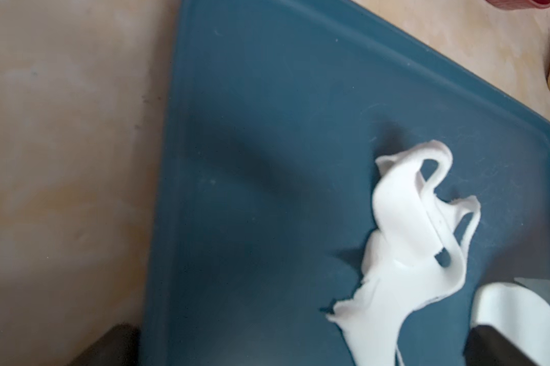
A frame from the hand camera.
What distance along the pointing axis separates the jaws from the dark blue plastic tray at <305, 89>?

~7.5 cm.

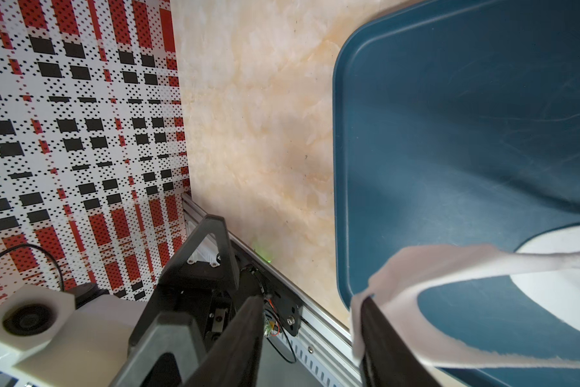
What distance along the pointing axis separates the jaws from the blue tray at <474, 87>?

~9.3 cm.

